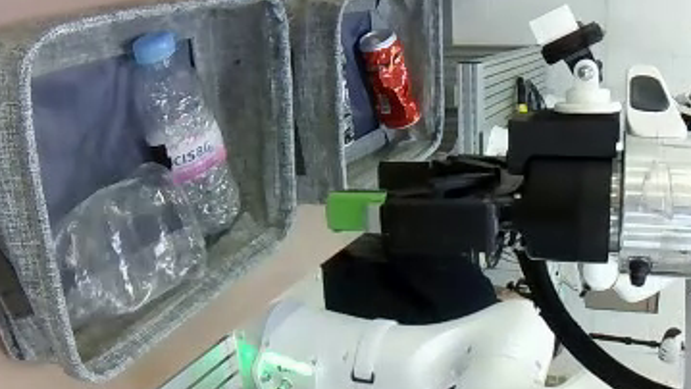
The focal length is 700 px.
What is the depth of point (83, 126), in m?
0.46
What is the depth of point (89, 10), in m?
0.45
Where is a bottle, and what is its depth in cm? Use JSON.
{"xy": [179, 122], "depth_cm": 50.6}
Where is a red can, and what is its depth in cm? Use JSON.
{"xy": [380, 49], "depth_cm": 82.9}
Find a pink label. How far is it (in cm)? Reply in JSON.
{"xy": [197, 155], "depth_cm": 52.1}
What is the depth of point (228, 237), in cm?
60.6
